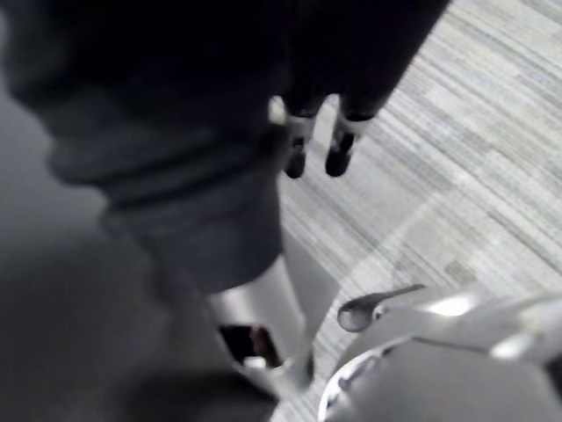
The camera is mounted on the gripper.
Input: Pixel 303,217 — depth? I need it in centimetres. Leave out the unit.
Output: 62.7
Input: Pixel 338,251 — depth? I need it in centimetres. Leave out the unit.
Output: 59.6
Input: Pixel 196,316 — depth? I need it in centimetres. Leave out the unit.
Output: 10.3
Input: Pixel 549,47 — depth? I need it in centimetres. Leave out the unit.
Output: 51.6
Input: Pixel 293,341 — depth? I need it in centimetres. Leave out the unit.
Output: 8.7
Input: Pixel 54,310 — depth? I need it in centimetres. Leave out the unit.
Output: 10.5
